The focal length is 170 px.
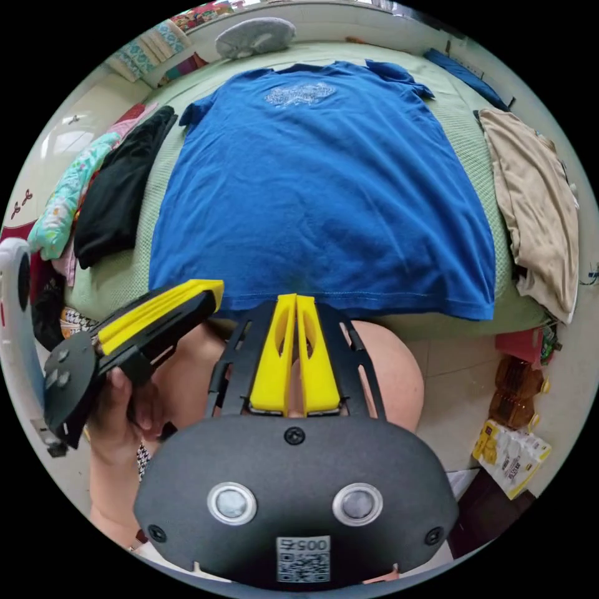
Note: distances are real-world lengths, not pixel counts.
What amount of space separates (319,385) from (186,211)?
255 millimetres

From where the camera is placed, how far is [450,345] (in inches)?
21.35

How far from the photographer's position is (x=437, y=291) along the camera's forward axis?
0.453ft

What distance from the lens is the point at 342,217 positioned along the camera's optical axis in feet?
0.50

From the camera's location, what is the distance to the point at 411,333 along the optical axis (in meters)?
0.19

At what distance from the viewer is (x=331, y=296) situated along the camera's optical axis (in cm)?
16.3

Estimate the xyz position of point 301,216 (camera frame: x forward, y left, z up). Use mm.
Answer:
(159, -1, 85)

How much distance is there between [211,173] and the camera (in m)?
0.18

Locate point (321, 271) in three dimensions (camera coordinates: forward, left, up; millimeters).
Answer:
(161, -20, 30)

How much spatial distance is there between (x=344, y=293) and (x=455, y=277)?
113mm

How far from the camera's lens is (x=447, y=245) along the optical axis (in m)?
0.13

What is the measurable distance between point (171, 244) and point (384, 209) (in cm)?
26.2

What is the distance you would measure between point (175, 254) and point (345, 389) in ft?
0.80

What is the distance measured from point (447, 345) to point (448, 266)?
651mm

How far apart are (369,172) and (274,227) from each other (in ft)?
0.39

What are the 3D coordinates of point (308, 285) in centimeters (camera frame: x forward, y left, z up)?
(16.5, -0.8, 1.7)

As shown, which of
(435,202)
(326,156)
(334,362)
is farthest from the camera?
(326,156)

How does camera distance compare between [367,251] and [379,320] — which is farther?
[379,320]

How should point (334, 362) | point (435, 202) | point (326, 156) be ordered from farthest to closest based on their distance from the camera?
1. point (326, 156)
2. point (435, 202)
3. point (334, 362)

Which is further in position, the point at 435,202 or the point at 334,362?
the point at 435,202

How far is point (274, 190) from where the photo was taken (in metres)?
0.17

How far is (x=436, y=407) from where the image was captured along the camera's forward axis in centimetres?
53.3

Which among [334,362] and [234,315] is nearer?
[334,362]
